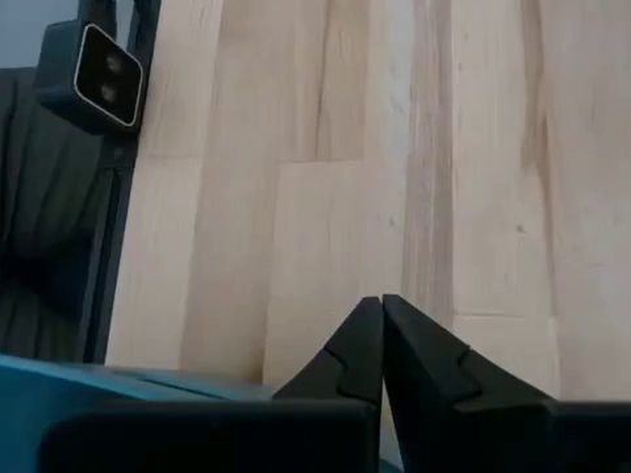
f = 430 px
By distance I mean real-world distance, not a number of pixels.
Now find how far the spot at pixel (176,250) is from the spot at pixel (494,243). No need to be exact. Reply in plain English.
A string stretched from the spot at pixel (494,243) to the spot at pixel (176,250) would measure 171 millimetres.
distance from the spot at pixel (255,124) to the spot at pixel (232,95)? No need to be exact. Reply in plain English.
The 3D distance between the spot at pixel (255,124) and the spot at pixel (232,95) comes to 26 millimetres.
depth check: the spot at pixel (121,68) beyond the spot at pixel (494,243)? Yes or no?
Yes.
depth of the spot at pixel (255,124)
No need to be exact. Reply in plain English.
The distance from the camera to the spot at pixel (255,124) is 250 millimetres.
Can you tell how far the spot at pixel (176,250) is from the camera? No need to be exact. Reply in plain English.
The spot at pixel (176,250) is at a depth of 245 millimetres.
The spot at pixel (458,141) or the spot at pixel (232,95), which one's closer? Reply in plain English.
Between the spot at pixel (232,95) and the spot at pixel (458,141), the one more in the foreground is the spot at pixel (458,141).
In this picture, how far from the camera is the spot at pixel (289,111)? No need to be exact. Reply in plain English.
The spot at pixel (289,111) lies at roughly 247 millimetres from the camera.
